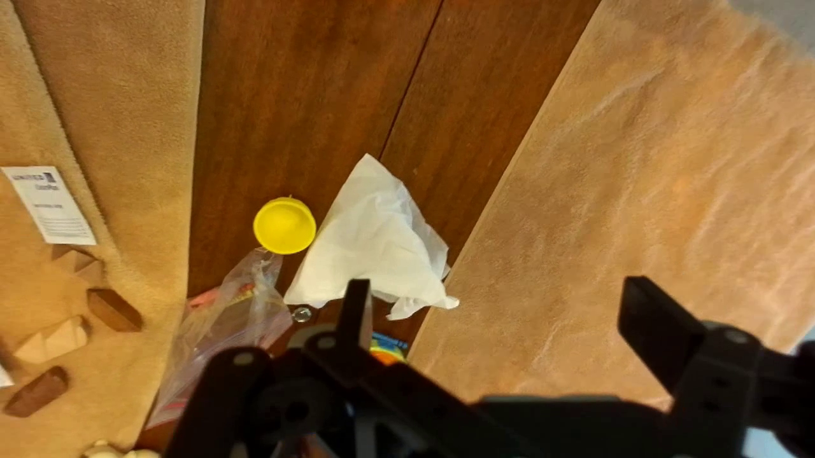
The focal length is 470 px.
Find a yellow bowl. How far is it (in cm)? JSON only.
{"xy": [284, 226], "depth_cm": 47.6}
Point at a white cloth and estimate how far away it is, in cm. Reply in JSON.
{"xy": [376, 242], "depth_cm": 51.6}
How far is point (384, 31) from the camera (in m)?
0.431
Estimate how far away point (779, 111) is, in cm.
53.9
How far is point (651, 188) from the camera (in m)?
0.557
